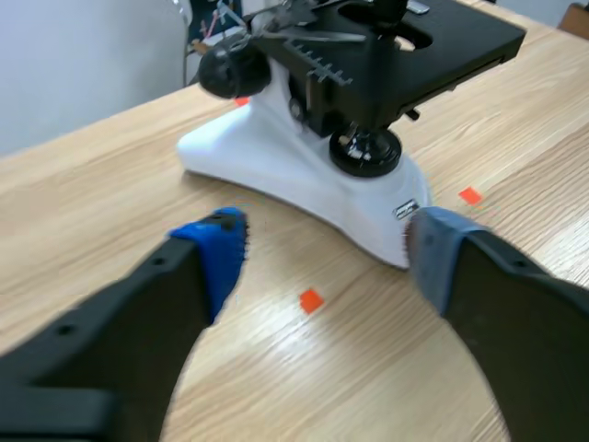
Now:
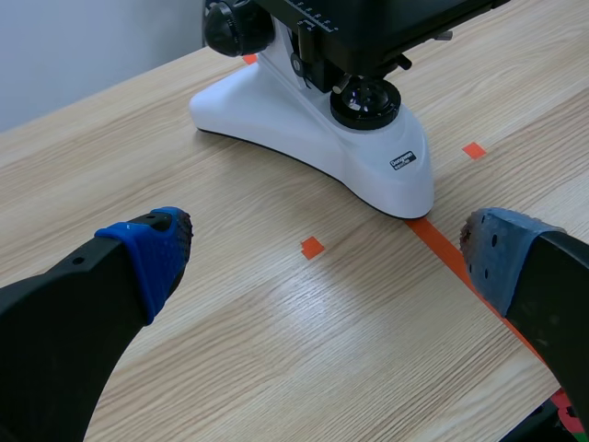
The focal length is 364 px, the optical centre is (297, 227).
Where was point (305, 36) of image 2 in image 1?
[314, 86]
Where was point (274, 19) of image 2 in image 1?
[272, 63]
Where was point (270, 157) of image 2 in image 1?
[262, 201]
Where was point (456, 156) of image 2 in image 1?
[454, 201]
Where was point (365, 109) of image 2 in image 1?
[367, 156]
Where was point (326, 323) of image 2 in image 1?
[330, 387]
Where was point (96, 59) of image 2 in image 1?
[72, 91]
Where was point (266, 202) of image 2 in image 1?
[259, 250]
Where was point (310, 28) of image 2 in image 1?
[321, 78]
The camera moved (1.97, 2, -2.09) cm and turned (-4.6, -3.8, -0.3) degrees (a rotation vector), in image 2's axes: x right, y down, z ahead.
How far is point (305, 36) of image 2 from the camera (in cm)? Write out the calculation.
Match in image 1: (314, 86)
Lens distortion: small
Without the rotation = (314, 86) rotated by (4.6, 3.8, 0.3) degrees = (340, 50)
Parallax in x = 340 - 305 = 35 px
Pixels from centre = 340 - 297 = 43 px
Depth = (focal length * move right - pixels from centre * move ahead) / parallax = (364 * 1.97 - 43 * (-2.09)) / 35 = (717.08 - (-89.87)) / 35 = 806.95 / 35 = 23.1 cm
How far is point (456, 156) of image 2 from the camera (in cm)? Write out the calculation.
Match in image 1: (454, 201)
Lens distortion: small
Without the rotation = (454, 201) rotated by (4.6, 3.8, 0.3) degrees = (485, 171)
Parallax in x = 485 - 456 = 29 px
Pixels from centre = 485 - 297 = 188 px
Depth = (focal length * move right - pixels from centre * move ahead) / parallax = (364 * 1.97 - 188 * (-2.09)) / 29 = (717.08 - (-392.92)) / 29 = 1110 / 29 = 38.3 cm
